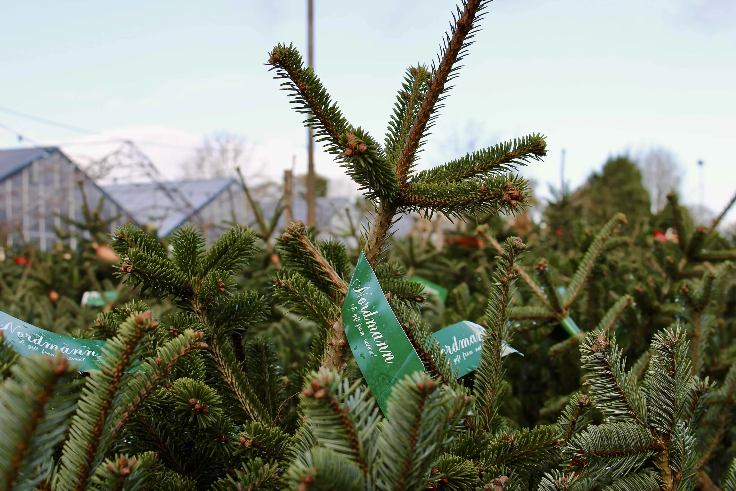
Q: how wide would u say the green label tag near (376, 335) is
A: 49 mm
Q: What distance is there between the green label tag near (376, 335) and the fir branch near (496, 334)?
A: 114 mm
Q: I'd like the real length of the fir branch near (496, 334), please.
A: 177 mm
